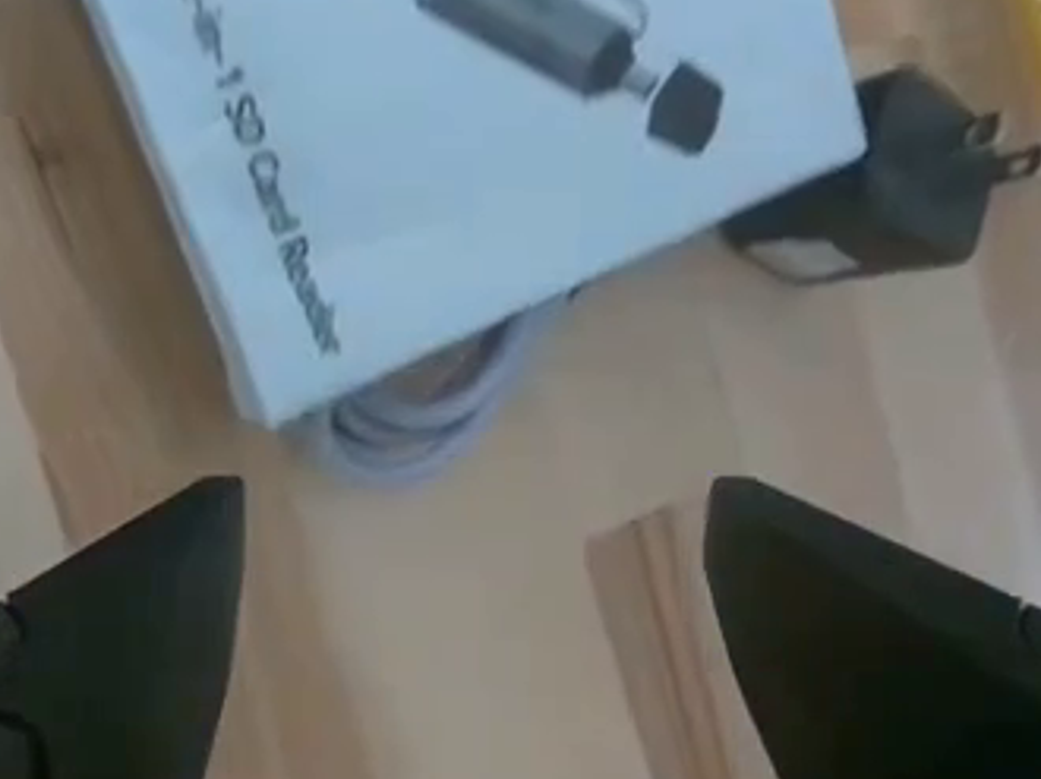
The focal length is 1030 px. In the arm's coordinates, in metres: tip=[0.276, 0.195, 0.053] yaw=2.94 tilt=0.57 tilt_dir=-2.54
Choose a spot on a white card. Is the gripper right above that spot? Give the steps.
White card: at (440, 48)
Spot straight below the gripper: (272, 461)
Gap right in the image ≈ 0.013 m
Gap up in the image ≈ 0.063 m
Image right, in the arm's axes = (cos(yaw), sin(yaw)) = (cos(2.94), sin(2.94)) = (-0.980, 0.200)
Image up, in the arm's axes = (-sin(yaw), cos(yaw)) = (-0.200, -0.980)
Move = gap right × image right + gap up × image up = 0.013 × (-0.980, 0.200) + 0.063 × (-0.200, -0.980) = (-0.025, -0.059) m
Goal = tip + move = (0.276, 0.195) + (-0.025, -0.059) = (0.251, 0.136) m
Distance to move = √((-0.025)² + (-0.059)²) = 0.064 m
Lined up (within 0.02 m)? 0.064 ≥ 0.02, so no
